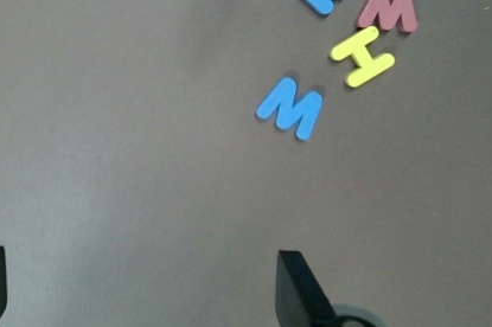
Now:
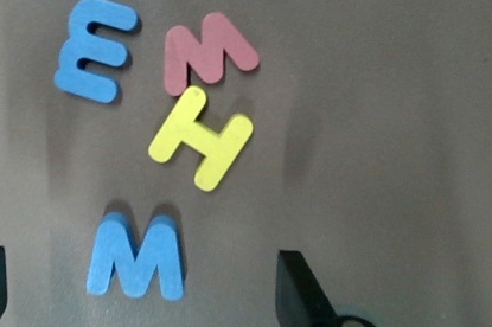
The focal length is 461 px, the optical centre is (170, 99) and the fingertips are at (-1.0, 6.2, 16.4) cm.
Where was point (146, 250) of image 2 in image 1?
[302, 104]
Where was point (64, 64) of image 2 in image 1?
out of view
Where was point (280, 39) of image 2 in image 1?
[432, 23]
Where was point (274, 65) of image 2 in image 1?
[420, 36]
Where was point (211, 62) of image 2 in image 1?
[390, 17]
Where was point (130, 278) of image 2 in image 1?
[284, 116]
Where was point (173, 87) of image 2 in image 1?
[363, 22]
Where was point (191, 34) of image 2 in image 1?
out of view
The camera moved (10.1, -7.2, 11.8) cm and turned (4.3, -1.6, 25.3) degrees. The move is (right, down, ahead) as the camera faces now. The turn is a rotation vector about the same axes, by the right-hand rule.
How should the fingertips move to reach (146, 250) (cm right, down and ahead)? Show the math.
In image 1: (302, 104)
Lens distortion: small
Corrected for the turn = (302, 104) rotated by (-4.3, 1.6, -25.3) degrees = (312, 78)
Shift in y = 78 - 250 = -172 px
Pixels from centre = 78 - 99 = -21 px
Depth = (focal length * move down - pixels from centre * move ahead) / shift = (461 * (-7.2) - (-21) * 11.8) / (-172) = (-3319.2 - (-247.8)) / (-172) = -3071.4 / (-172) = 17.9 cm
Right of the camera = (x - centre x) * depth / focal length = (146 - 170) * 17.9 / 461 = -0.9 cm
Down from the camera = (y - centre y) * depth / focal length = (250 - 99) * 17.9 / 461 = 5.9 cm
Offset = (right, down, depth) - fingertips = (-0.9, 5.9, 17.9) - (-1.0, 6.2, 16.4) = (0.1, -0.3, 1.5) cm
Is that point where the fingertips would close? maybe
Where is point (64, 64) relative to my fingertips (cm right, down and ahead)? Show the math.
In image 1: out of view, so can't triangulate
Estimated depth: about 17.1 cm
Right of the camera = (x - centre x) * depth / focal length = (64 - 170) * 17.1 / 461 = -3.9 cm
Down from the camera = (y - centre y) * depth / focal length = (64 - 99) * 17.1 / 461 = -1.3 cm
Offset = (right, down, depth) - fingertips = (-3.9, -1.3, 17.1) - (-1.0, 6.2, 16.4) = (-2.9, -7.5, 0.7) cm
Is that point where the fingertips would close? no
